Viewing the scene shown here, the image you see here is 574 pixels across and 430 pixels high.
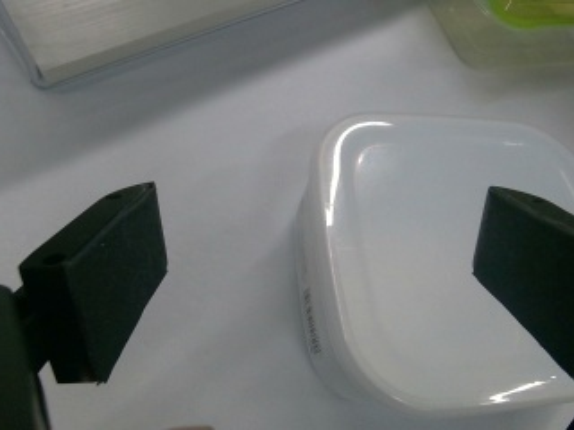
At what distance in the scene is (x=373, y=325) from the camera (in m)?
0.120

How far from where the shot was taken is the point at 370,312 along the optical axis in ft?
0.400

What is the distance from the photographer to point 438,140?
0.159 metres

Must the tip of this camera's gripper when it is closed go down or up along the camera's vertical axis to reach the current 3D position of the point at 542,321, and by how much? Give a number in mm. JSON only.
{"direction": "down", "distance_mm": 27}

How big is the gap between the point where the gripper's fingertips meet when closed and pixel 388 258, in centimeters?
4.1

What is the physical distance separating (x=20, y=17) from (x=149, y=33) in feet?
0.221

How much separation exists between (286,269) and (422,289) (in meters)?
0.078

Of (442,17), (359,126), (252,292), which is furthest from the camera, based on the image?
(442,17)

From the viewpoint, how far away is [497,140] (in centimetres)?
16.5

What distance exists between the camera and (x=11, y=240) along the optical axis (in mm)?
176

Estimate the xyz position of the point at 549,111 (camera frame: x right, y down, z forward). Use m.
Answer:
(0.193, -0.076, 0.279)

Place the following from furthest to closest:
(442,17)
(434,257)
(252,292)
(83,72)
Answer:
(442,17), (83,72), (252,292), (434,257)

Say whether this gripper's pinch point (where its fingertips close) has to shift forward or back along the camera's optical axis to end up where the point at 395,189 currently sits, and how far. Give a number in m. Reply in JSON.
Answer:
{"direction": "forward", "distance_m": 0.036}

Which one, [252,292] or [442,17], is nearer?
[252,292]

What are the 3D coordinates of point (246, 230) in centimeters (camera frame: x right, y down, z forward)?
(-2.0, 0.8, 19.8)

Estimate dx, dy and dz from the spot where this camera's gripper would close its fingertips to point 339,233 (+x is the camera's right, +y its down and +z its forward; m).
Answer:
(0.011, 0.011, 0.025)

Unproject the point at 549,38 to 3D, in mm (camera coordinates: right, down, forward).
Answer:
(221, -149, 321)

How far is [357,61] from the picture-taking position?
0.872 feet

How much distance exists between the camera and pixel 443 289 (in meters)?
0.129

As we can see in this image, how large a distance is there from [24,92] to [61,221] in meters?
0.082

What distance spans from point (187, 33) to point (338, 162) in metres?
0.153

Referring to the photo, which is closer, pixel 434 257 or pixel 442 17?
pixel 434 257

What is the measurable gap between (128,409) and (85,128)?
0.141 meters

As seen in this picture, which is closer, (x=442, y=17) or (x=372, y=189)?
(x=372, y=189)

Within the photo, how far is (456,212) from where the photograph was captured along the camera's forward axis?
5.68 inches

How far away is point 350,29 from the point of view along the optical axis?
0.915 feet

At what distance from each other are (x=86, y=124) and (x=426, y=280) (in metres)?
0.186
